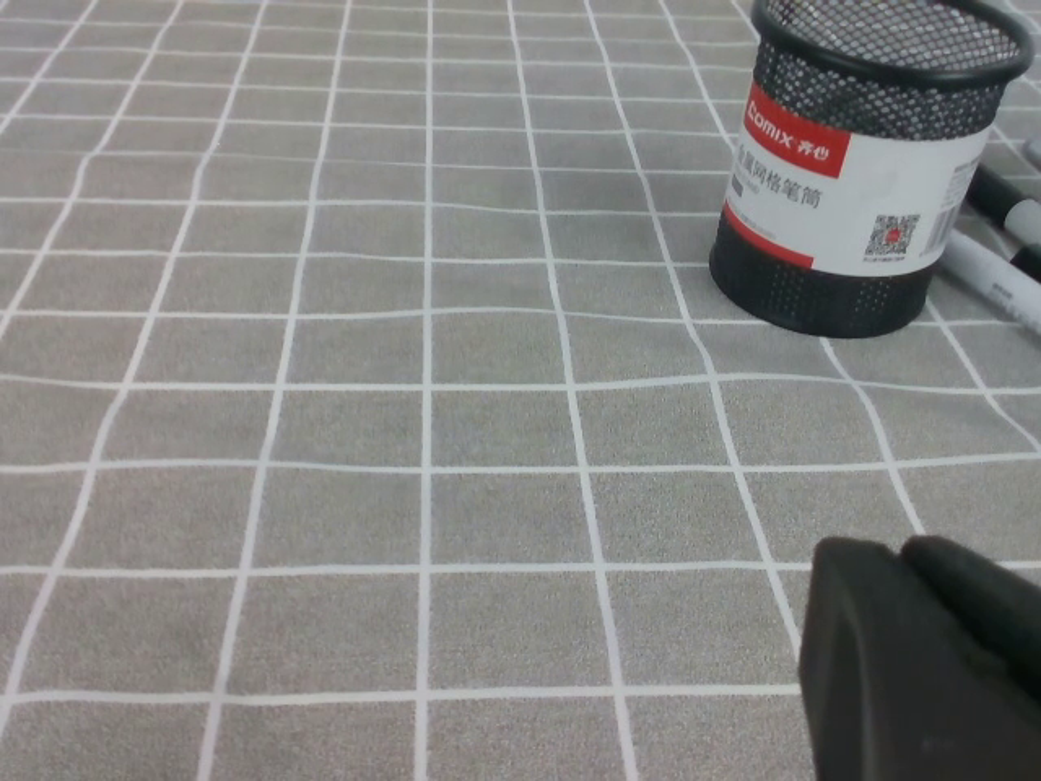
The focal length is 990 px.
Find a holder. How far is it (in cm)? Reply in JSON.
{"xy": [866, 155], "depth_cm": 29.9}
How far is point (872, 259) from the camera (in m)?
0.325
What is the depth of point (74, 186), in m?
0.434
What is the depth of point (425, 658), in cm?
24.4
